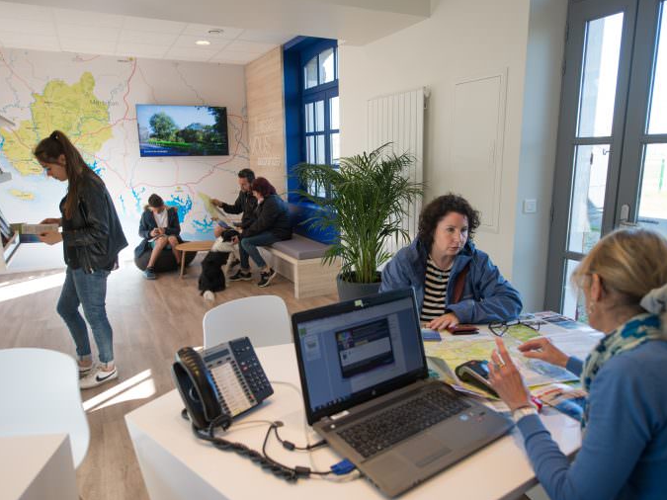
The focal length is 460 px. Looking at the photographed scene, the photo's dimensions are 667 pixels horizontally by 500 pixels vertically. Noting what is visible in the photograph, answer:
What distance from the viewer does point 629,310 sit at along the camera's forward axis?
3.39 feet

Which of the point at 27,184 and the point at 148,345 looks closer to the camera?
the point at 148,345

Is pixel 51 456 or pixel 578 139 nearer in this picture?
pixel 51 456

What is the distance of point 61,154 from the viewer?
2.67 m

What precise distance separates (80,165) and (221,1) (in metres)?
1.49

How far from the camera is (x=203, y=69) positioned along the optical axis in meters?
6.98

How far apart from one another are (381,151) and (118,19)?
3.06m

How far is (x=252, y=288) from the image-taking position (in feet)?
17.7

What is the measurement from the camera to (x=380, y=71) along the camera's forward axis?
4.37 m

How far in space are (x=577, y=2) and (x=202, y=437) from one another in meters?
3.37

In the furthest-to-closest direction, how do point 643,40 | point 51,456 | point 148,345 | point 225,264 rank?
point 225,264 → point 148,345 → point 643,40 → point 51,456

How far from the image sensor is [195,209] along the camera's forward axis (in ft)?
23.8

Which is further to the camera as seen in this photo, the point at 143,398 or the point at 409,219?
the point at 409,219

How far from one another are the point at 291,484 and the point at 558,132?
304 centimetres

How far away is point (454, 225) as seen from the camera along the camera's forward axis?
2134mm

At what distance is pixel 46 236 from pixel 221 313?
4.75 ft

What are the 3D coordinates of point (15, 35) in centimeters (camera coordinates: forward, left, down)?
(526, 368, -248)

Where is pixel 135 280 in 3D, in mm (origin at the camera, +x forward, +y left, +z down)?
(5835, 2528, 385)

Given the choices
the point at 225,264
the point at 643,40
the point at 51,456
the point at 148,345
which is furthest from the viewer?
the point at 225,264

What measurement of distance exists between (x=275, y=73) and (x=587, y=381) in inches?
242

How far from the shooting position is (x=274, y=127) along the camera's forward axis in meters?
6.65

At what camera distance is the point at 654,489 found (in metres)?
0.96

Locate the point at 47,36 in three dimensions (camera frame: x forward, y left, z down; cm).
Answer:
(532, 334, -250)
